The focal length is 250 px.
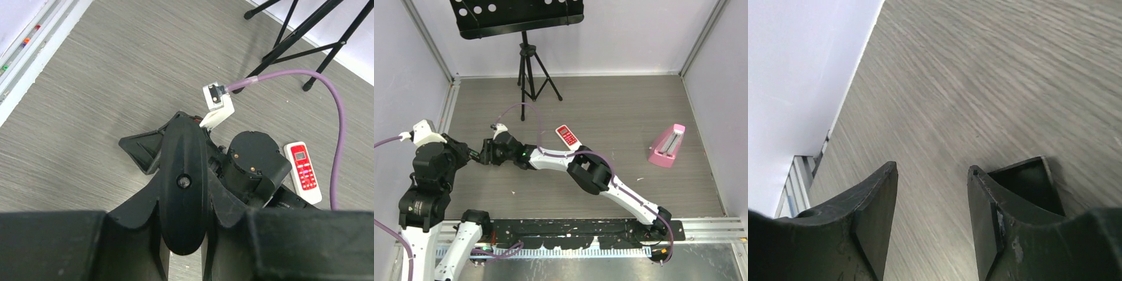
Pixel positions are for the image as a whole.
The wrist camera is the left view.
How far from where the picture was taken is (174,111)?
1.594 feet

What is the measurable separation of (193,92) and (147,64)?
10.5 cm

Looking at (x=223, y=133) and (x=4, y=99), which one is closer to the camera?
(x=4, y=99)

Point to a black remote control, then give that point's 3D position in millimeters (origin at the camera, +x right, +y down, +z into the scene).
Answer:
(289,199), at (129, 74, 317)

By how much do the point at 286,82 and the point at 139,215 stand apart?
0.611m

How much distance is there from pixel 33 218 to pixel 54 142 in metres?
0.413

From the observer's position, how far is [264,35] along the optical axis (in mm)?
625

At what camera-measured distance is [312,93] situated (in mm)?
629

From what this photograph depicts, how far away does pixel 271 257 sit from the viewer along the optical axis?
0.101 ft

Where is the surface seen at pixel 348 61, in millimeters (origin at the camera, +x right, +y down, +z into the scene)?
(456, -224, 704)

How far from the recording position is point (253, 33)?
0.613 m

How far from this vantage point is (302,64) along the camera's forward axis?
2.113 ft

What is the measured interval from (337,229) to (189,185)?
2.00 inches

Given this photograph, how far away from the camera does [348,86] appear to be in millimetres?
683

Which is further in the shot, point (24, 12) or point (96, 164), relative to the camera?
point (24, 12)

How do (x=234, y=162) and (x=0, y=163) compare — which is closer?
(x=234, y=162)

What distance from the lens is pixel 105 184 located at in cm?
41.0

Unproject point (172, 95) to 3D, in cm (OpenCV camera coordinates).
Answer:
(-2.8, -8.7, 49.3)

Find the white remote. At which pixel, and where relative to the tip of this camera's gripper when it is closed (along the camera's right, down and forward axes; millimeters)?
(303, 172), offset (250, 49, 381)
